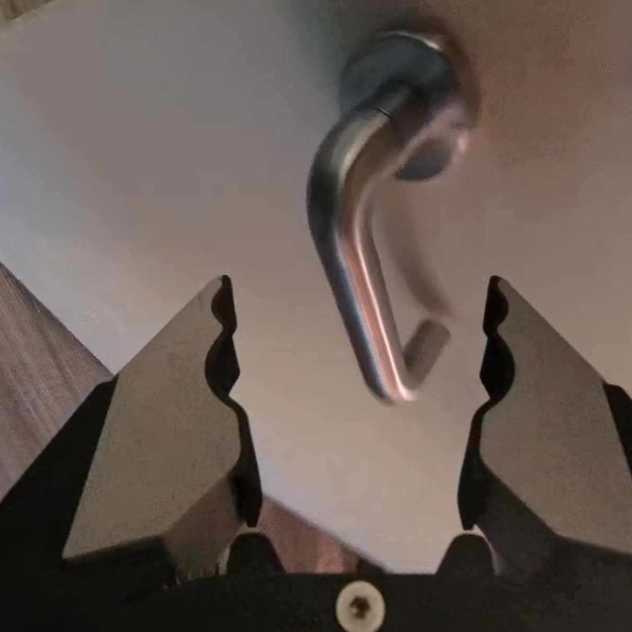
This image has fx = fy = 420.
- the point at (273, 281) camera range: 30 cm
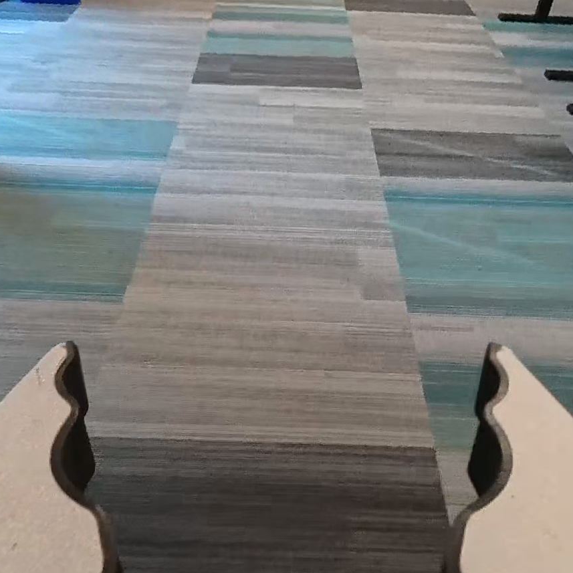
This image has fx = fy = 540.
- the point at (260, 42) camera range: 364 cm
